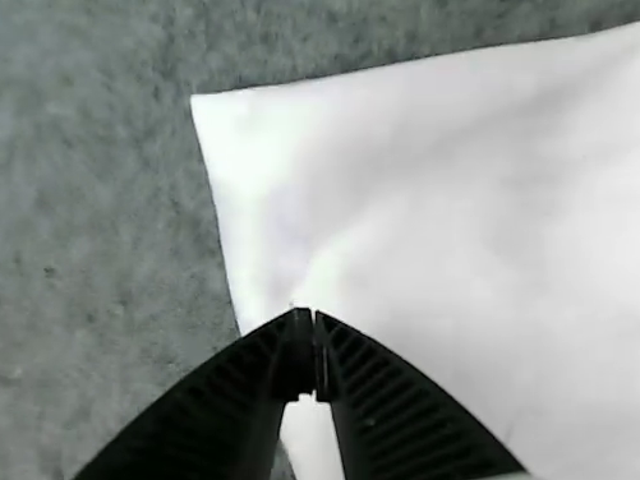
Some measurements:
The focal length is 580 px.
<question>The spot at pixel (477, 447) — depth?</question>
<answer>8.7 cm</answer>
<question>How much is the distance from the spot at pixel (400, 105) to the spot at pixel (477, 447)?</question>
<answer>10.7 cm</answer>
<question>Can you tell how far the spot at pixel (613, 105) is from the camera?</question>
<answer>17.4 cm</answer>
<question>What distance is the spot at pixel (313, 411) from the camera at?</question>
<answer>17.8 cm</answer>
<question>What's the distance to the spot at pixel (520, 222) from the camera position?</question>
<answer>17.2 cm</answer>
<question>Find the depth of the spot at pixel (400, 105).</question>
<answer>16.8 cm</answer>
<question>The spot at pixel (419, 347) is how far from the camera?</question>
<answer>17.2 cm</answer>
